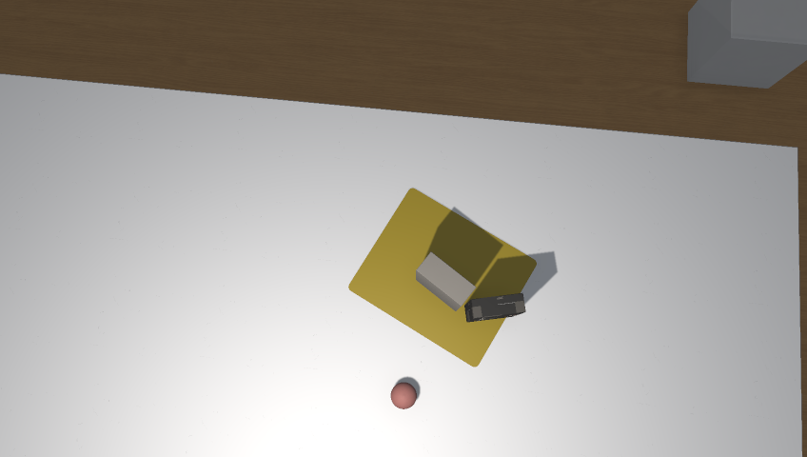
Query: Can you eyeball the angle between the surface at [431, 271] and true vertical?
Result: 90 degrees
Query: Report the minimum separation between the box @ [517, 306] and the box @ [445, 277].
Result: 0.006 m
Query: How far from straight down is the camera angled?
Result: 11 degrees
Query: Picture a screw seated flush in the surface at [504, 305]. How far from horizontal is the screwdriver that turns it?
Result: 90 degrees
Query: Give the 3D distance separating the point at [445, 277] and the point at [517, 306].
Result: 0.133 m
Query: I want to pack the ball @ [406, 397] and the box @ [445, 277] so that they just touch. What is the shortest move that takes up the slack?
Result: 0.164 m
